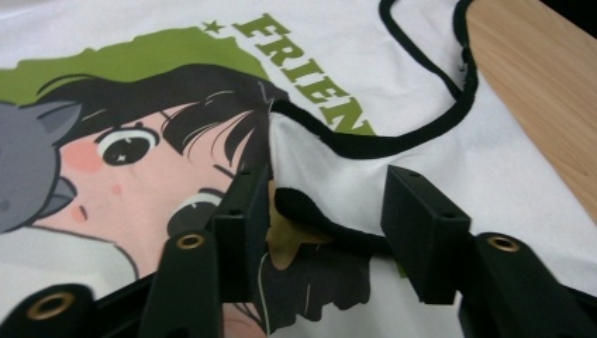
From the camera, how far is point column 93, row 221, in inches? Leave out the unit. 4.2
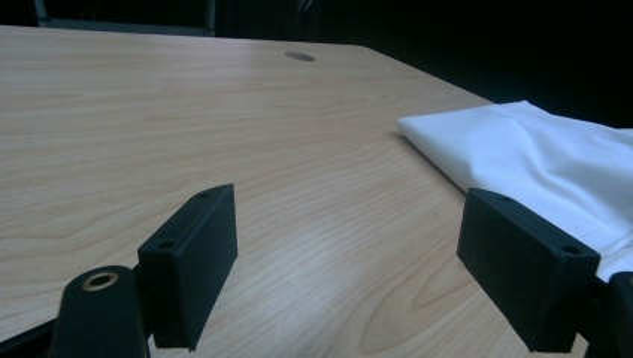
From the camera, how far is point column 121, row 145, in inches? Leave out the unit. 8.5
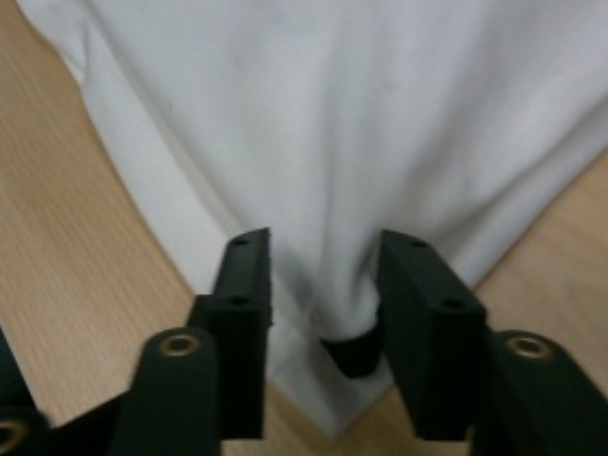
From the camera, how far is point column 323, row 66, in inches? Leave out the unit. 5.8
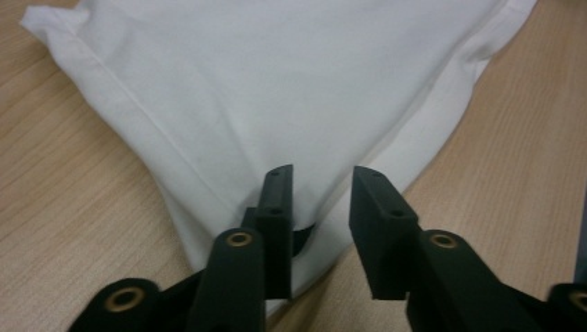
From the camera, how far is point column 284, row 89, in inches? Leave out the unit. 5.5
